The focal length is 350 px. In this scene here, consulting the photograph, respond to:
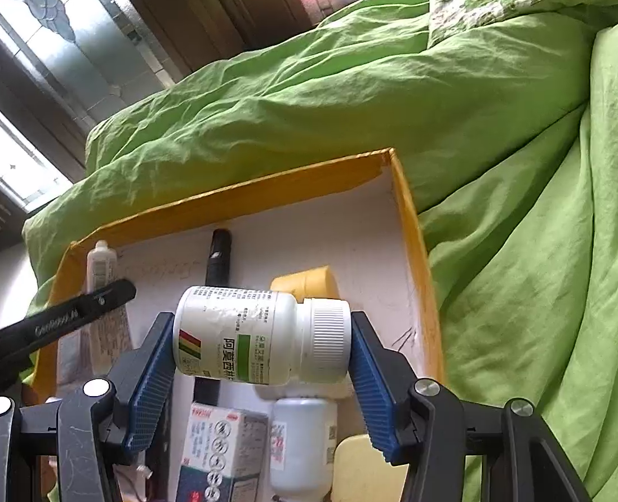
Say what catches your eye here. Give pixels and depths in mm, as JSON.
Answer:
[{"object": "black marker", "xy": [219, 256], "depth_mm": 247}, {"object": "white pill bottle", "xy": [250, 340], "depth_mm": 102}]

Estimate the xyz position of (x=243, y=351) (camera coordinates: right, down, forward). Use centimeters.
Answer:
(-1.9, 3.1, 10.1)

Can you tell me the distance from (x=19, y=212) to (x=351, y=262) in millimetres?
2003

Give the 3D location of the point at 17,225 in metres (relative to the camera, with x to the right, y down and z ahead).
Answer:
(-1.691, -0.130, 1.499)

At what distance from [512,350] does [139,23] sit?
1073mm

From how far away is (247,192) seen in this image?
0.238 meters

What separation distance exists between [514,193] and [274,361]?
178 mm

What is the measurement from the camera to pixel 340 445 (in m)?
0.153

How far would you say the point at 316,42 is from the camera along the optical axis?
1.095 ft

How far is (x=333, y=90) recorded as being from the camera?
23.1cm

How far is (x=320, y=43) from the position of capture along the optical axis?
0.328 metres

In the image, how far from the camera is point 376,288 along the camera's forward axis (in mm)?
206

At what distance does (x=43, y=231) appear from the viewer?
0.321 meters

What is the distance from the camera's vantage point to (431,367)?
6.13 inches

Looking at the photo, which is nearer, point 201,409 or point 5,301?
point 201,409

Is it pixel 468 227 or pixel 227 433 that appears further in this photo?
pixel 468 227

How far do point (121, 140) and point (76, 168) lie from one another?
3.419 feet

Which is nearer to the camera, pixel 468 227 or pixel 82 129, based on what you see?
pixel 468 227
